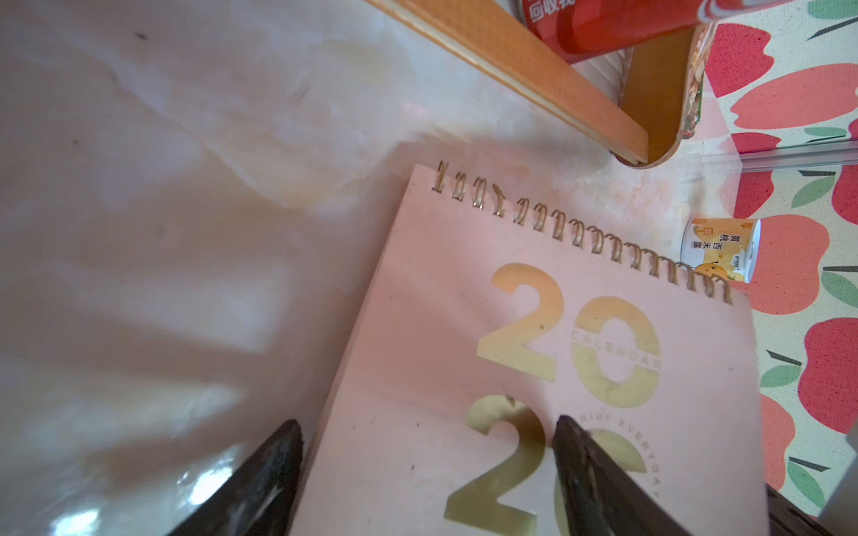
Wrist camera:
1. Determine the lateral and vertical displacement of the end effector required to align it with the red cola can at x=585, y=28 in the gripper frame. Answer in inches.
2.8in to the right / 4.5in up
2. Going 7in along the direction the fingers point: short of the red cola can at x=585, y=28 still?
no
